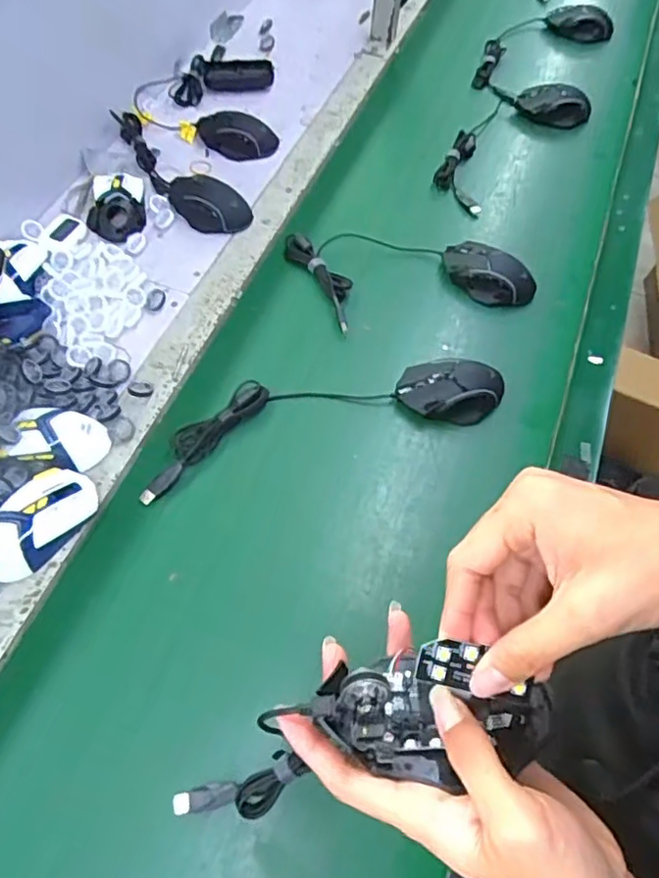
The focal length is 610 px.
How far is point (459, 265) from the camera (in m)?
0.738
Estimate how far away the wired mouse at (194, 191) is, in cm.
82.7
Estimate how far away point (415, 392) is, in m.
0.631
